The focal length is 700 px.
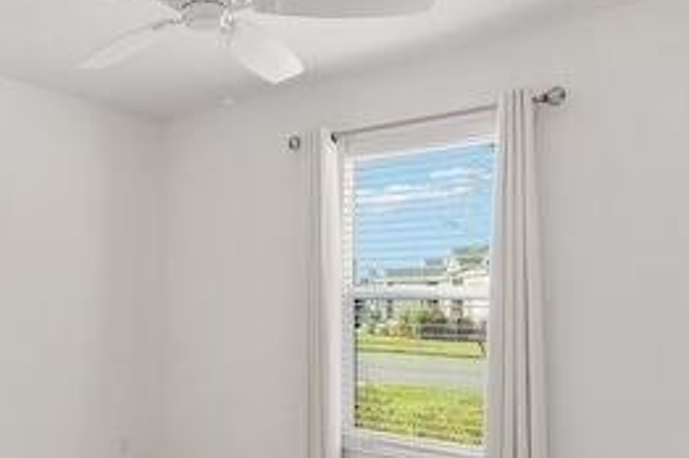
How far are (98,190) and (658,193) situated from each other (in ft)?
9.10

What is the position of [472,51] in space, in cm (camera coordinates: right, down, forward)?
(52, -78, 338)

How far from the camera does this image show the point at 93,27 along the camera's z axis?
284 cm

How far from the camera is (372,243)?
3.70 m

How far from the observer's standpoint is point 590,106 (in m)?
3.10

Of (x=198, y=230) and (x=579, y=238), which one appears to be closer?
(x=579, y=238)

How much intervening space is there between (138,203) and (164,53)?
123 centimetres

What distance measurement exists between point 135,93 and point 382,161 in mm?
1398

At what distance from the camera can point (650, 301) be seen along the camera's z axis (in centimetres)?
293

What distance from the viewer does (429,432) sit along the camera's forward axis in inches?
135

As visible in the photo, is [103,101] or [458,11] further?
[103,101]

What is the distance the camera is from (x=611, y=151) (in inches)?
120

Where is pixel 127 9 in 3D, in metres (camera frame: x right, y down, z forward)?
(-0.86, -0.84, 2.67)

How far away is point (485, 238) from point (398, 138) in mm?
651

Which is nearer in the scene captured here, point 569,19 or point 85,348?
point 569,19

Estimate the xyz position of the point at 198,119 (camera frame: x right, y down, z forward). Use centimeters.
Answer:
(-92, -66, 424)

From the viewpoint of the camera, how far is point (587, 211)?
10.1 ft

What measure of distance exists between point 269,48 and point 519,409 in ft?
5.82

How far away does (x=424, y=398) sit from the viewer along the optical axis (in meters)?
3.48

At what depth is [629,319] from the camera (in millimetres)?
2962

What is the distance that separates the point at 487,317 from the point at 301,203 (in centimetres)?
117
